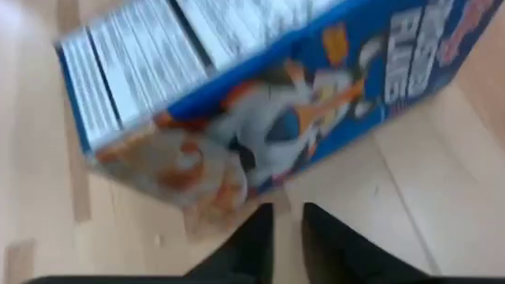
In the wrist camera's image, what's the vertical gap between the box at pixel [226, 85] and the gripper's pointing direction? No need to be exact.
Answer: up: 5 cm
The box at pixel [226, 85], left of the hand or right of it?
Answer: left
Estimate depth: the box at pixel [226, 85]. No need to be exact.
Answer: around 6 cm
